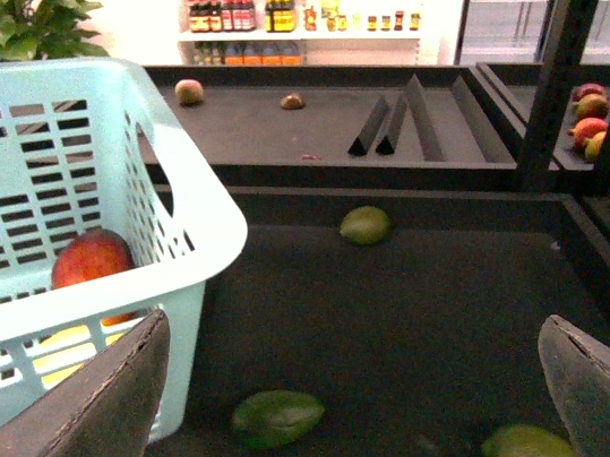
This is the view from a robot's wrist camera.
Operator: Please identify which of the spot at (2, 199) and the spot at (165, 356) is nearest the camera.
[A] the spot at (2, 199) [B] the spot at (165, 356)
Robot: B
Operator: Is the spot at (417, 390) nearer to the point the photo was taken from than the spot at (120, 346)?
[A] No [B] Yes
Robot: A
Operator: does the spot at (498, 445) sit closer to the lens than the spot at (162, 326) does
[A] No [B] Yes
Robot: A
